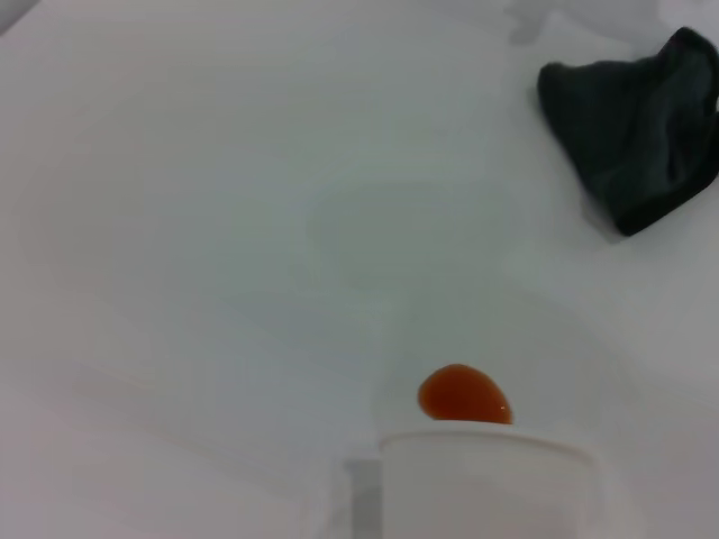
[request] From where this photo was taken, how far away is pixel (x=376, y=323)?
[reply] 30.3 cm.
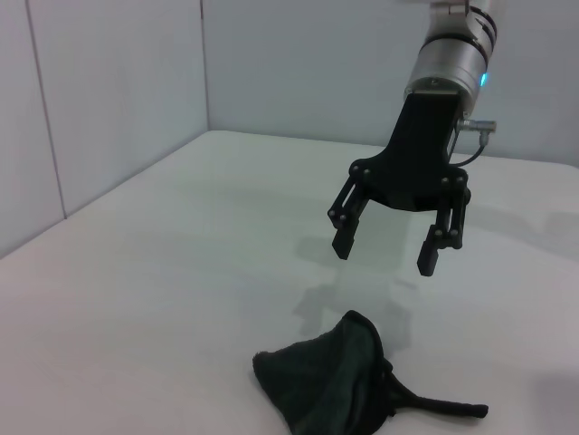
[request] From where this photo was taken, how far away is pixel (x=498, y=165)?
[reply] 81.6 cm.
